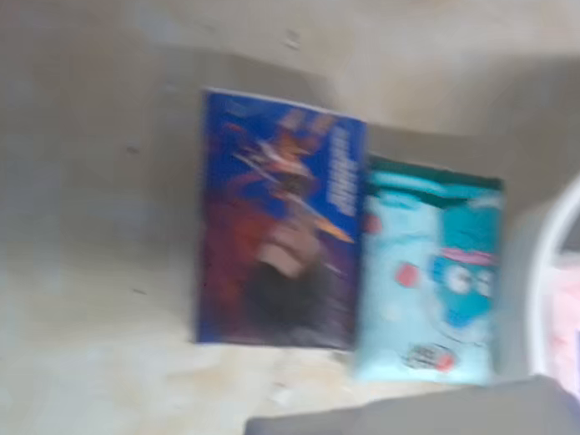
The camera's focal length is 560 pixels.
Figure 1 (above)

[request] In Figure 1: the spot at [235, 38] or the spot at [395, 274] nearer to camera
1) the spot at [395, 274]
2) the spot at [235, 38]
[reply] 1)
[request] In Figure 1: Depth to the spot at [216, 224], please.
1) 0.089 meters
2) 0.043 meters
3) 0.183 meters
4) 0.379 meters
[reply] 3)
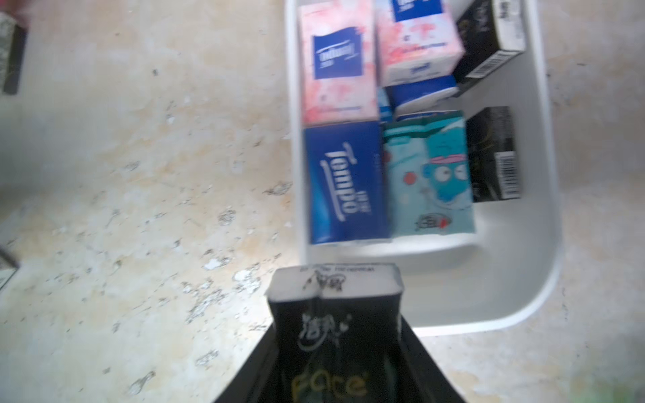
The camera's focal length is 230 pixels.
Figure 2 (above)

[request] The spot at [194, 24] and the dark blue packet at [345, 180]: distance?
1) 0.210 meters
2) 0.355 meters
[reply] 1)
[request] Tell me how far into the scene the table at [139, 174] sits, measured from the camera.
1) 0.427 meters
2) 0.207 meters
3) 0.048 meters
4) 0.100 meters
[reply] 2)
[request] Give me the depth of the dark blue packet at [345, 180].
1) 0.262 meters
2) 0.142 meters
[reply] 2)
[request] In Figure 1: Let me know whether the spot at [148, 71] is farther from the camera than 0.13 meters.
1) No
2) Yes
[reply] 2)
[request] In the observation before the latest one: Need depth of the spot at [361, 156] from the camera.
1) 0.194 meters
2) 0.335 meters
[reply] 1)
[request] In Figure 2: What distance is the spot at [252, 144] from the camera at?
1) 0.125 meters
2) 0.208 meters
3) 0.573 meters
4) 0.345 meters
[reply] 2)
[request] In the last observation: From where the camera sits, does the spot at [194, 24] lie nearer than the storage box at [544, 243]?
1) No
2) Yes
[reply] 1)
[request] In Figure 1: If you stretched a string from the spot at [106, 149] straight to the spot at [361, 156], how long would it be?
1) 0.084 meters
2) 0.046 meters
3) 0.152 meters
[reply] 1)
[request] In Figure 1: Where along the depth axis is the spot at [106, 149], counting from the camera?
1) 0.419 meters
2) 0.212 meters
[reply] 2)
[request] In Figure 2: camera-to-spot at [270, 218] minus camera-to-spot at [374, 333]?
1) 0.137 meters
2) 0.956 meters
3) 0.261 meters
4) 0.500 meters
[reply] 1)
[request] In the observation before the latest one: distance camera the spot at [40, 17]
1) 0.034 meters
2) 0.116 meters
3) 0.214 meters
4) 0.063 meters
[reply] 3)
